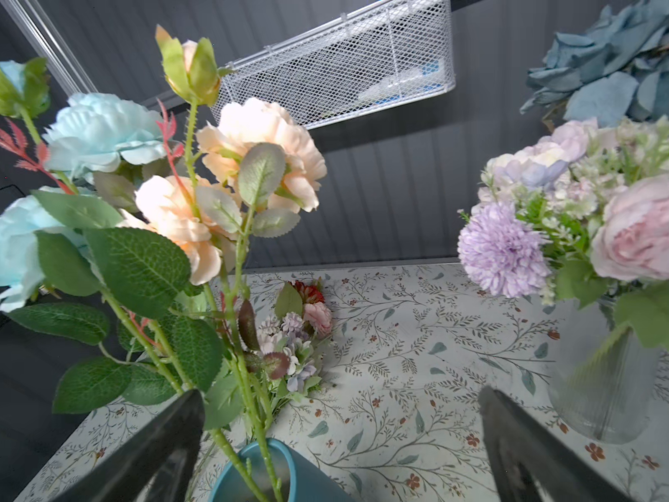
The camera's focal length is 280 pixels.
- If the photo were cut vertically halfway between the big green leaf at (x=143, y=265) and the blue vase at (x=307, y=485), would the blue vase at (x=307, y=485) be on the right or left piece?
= right
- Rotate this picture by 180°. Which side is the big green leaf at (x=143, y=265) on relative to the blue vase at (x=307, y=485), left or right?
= right
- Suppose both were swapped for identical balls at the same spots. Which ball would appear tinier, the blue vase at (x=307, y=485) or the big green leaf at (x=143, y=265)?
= the blue vase
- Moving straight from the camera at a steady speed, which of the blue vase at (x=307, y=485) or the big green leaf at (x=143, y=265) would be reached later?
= the blue vase
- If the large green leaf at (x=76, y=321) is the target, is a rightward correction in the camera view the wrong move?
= yes
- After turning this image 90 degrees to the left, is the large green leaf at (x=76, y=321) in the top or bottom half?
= bottom
